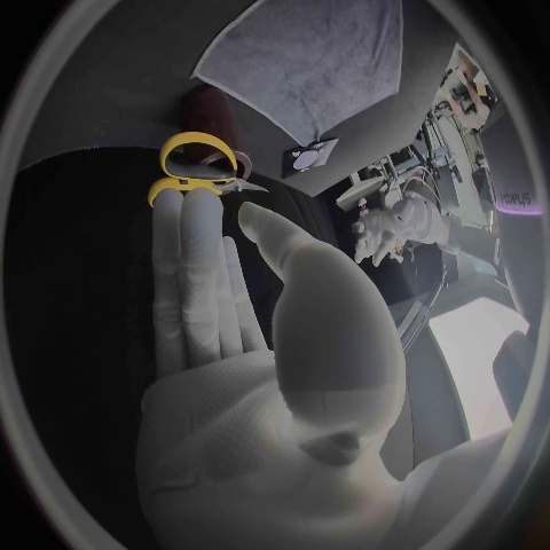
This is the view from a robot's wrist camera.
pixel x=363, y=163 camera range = 22.2 inches
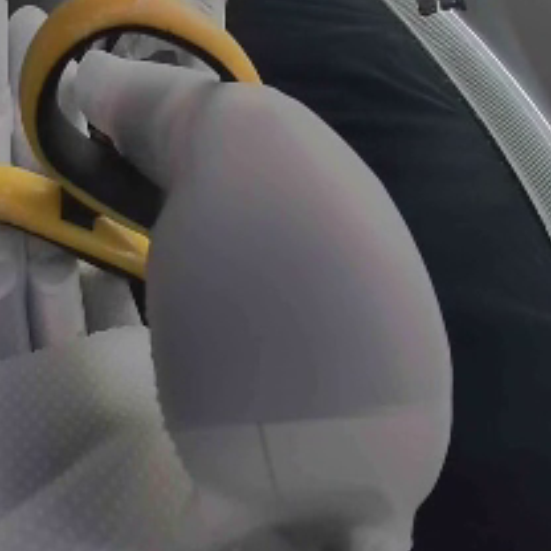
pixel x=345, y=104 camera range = 50.8 inches
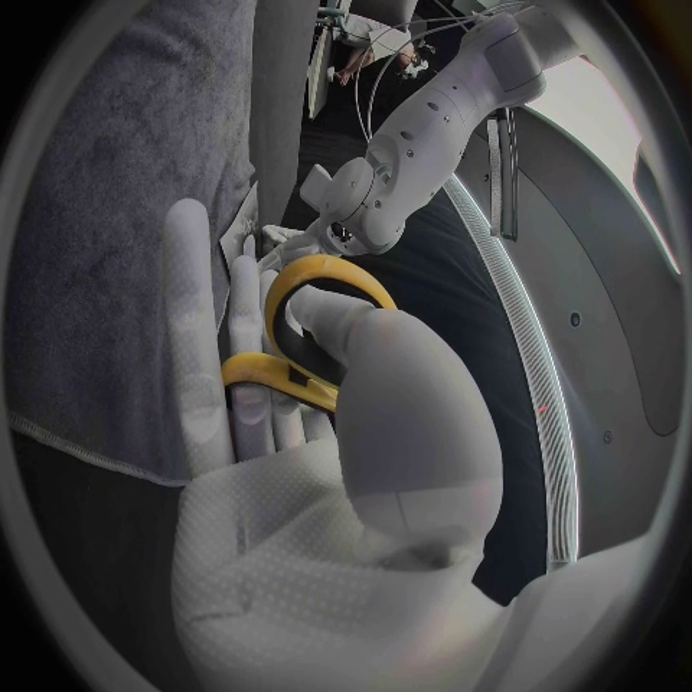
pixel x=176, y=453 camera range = 5.0 inches
